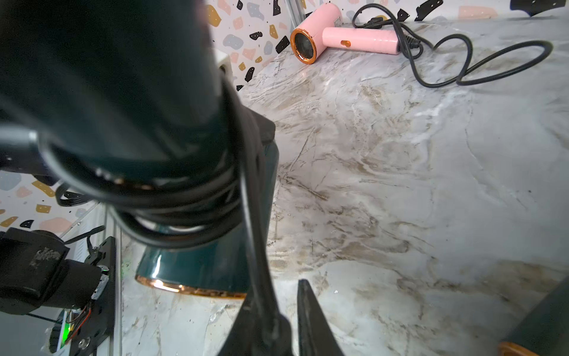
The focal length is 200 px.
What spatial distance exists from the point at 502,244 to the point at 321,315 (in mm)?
201

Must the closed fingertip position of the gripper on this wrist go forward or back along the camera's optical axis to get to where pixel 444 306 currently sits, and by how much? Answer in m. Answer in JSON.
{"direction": "forward", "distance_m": 0.067}

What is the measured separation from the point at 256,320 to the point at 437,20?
0.542 meters

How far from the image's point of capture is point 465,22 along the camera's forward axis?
331mm

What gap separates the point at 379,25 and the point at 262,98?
0.282 metres

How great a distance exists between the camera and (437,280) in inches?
6.79

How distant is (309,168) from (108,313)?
37.1cm

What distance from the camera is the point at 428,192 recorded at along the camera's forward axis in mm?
214

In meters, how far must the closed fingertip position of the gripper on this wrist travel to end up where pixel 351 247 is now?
0.145

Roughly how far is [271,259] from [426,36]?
1.429 feet

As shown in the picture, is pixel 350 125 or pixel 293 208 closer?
pixel 293 208

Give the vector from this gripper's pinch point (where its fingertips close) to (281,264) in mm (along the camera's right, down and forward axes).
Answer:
(1, 48, 145)

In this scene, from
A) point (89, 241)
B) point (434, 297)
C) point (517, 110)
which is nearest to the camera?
point (434, 297)

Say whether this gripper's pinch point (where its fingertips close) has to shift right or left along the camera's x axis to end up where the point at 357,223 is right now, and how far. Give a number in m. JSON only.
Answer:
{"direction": "right", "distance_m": 0.087}

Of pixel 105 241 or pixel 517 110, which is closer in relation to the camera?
pixel 517 110

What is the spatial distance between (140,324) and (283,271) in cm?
22.5

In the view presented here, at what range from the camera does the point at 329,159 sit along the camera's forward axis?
11.63 inches

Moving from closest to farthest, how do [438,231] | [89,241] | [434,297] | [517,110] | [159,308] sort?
[434,297] → [438,231] → [517,110] → [159,308] → [89,241]

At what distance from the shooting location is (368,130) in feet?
0.961

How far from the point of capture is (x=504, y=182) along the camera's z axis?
0.624 feet

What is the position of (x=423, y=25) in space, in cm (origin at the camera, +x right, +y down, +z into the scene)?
(26.9, -26.5, 37.4)

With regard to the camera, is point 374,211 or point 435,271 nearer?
point 435,271

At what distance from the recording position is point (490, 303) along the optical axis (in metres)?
0.153

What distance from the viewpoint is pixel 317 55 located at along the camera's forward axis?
44.9 centimetres

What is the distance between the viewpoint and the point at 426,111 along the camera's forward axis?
269 millimetres

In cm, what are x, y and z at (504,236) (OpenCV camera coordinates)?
(19.1, 4.8, 17.0)

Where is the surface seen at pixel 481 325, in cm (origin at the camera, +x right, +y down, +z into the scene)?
(15.0, 10.4, 14.9)
